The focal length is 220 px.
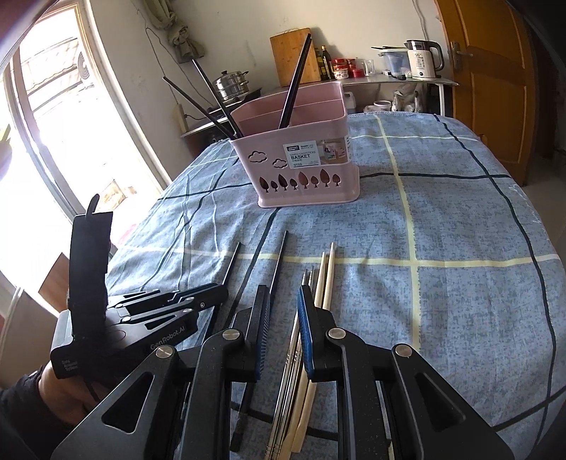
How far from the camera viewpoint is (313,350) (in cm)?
7.2

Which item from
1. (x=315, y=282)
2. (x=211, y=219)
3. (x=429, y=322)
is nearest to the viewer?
(x=429, y=322)

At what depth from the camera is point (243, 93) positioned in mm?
1225

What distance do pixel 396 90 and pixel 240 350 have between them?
1657 mm

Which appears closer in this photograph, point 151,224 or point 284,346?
point 284,346

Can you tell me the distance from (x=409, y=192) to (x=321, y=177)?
0.116 metres

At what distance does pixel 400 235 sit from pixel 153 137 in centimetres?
155.6

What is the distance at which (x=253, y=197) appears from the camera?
34.5 centimetres

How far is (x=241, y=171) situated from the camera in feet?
1.355

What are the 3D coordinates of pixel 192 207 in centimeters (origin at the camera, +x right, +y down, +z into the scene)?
(-16.8, -5.8, 38.6)

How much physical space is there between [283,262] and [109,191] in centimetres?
432.5

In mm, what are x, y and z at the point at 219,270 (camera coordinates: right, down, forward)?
(-73, 39, 249)

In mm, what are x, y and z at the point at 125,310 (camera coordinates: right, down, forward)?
(-132, 62, 142)

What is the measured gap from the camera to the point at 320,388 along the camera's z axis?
0.132 metres

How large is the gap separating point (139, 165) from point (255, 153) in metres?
1.518

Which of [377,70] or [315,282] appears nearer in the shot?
[315,282]

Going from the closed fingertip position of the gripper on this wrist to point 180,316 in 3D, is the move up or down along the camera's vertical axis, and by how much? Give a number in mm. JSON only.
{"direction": "down", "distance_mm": 21}

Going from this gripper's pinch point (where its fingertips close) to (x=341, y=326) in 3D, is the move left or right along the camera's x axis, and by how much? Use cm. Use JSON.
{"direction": "right", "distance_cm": 4.8}

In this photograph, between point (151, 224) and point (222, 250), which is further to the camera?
point (151, 224)

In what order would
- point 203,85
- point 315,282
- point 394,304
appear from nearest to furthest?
1. point 394,304
2. point 315,282
3. point 203,85

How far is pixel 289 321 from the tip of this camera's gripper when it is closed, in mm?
64

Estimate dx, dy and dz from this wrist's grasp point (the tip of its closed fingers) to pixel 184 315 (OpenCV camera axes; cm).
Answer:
(-7.3, 2.0, 1.2)

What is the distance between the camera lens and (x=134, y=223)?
7.526 feet

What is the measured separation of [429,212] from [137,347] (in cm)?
29.5

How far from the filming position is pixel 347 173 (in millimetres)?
246

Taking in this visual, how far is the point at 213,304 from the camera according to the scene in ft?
0.648

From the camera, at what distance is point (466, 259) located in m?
0.153
